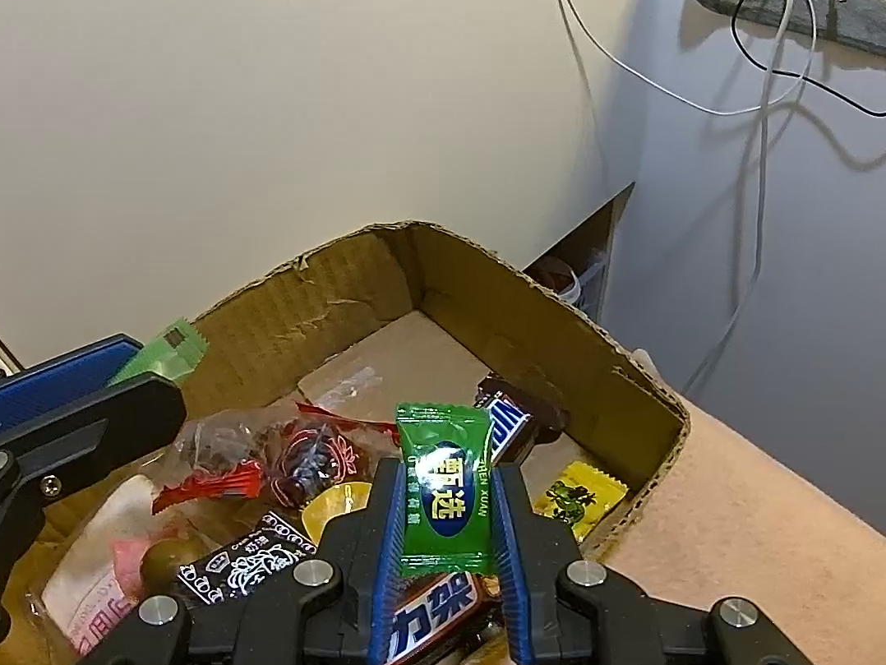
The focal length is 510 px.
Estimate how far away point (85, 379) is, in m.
0.111
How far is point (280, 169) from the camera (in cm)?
25.5
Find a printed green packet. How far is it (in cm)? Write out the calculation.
Pixel: (445, 439)
Edges: (443, 405), (448, 571)
Size in the image = √((448 − 443)² + (571 − 405)²) = 166 px
Physical size ≈ 4.1 cm
Depth = focal length × physical size ÷ size in the image = 510 × 4.1 ÷ 166 = 12.6 cm
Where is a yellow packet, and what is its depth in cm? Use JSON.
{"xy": [583, 495], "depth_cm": 18.8}
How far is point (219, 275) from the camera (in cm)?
26.0
